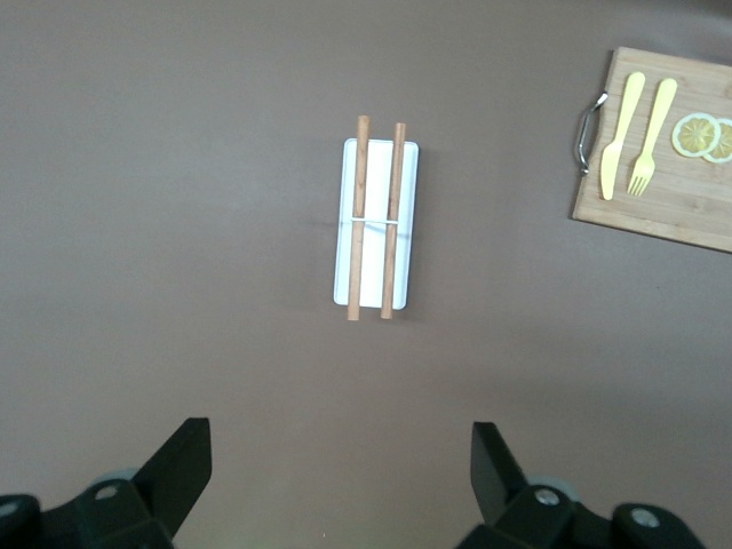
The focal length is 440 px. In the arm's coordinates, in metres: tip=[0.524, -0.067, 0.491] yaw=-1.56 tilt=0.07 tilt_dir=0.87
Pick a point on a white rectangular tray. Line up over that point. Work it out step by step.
White rectangular tray: at (376, 222)
Spot straight below the gripper: (380, 314)
Offset right in the picture ≈ -0.001 m
Offset up in the picture ≈ 0.117 m
Picture right, in the arm's axes = (cos(yaw), sin(yaw)) = (cos(-1.56), sin(-1.56)) = (0.011, -1.000)
Picture up, in the arm's axes = (-sin(yaw), cos(yaw)) = (1.000, 0.011)
Move = offset right · picture right + offset up · picture up = -0.001 · (0.011, -1.000) + 0.117 · (1.000, 0.011) = (0.117, 0.002) m
New position = tip + move = (0.524, -0.067) + (0.117, 0.002) = (0.641, -0.065) m
Length of the move = √(0.117² + 0.002²) = 0.117 m
Lined up before moving (within 0.02 m)? 0.117 ≥ 0.02, so no
